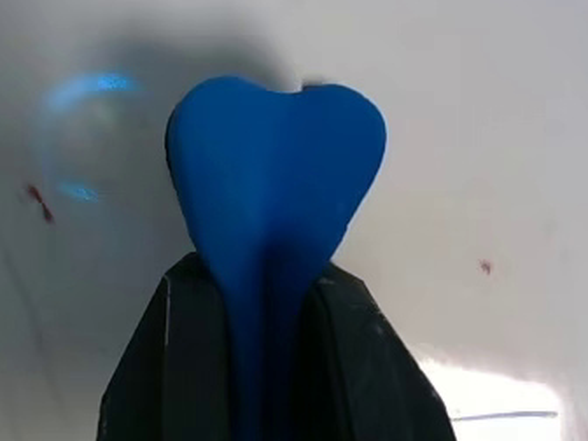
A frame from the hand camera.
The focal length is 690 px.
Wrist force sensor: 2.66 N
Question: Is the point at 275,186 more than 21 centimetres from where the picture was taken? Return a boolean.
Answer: false

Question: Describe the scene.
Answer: A blue object with a rounded, heart-like top is in the middle of the view, between black gripper parts. Behind it is a pale, glossy surface with a few small red marks. A bluish ring-shaped reflection shows at the upper left, and there is a bright glare at the lower right.

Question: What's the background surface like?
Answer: Pale, smooth and glossy

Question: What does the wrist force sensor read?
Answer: The wrist force sensor reads 2.66 N.

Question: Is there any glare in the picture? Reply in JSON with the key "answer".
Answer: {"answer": "yes"}

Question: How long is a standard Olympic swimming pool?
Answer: A standard Olympic swimming pool is 50 metres long.

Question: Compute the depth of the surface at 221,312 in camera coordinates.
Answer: 9.9 centimetres

